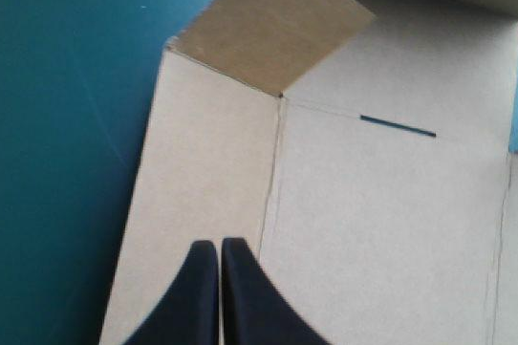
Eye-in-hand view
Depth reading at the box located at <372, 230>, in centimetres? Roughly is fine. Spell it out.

Thirty-three centimetres

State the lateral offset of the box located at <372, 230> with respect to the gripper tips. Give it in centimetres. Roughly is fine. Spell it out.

Eleven centimetres right

